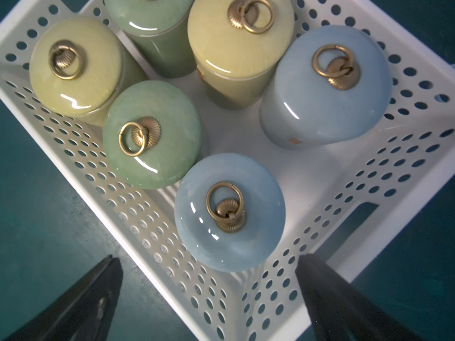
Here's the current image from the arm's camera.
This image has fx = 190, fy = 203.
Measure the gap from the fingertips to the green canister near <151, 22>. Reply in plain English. The fingertips are 174 mm from the green canister near <151, 22>.
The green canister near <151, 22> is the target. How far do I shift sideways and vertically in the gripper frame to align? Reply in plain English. To center the green canister near <151, 22> on the tool axis, the gripper moves 45 mm left and 114 mm up.
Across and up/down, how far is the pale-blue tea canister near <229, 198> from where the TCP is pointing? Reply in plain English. Slide 15 mm right and 10 mm up.
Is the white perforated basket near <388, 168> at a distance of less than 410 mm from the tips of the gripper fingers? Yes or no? yes
